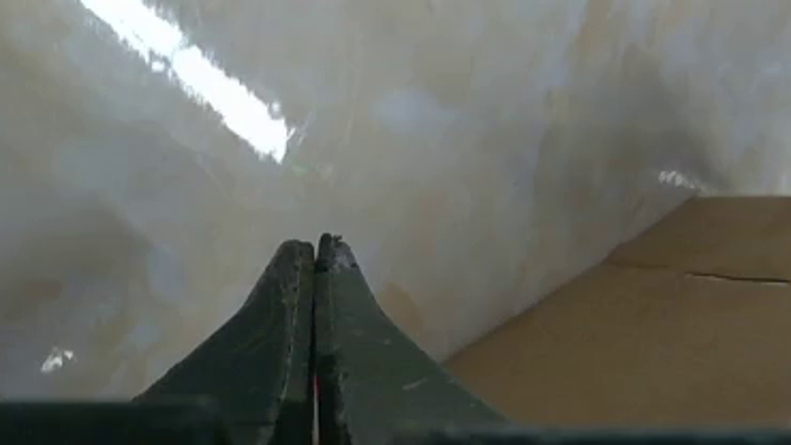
[request] Sideways, where's the cardboard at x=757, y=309 compared to the fingertips?
[reply] 10.5 centimeters to the right or so.
[request] How far does the arm still need to advance before the fingertips are even with the cardboard?
[reply] Estimated 1.8 centimeters.
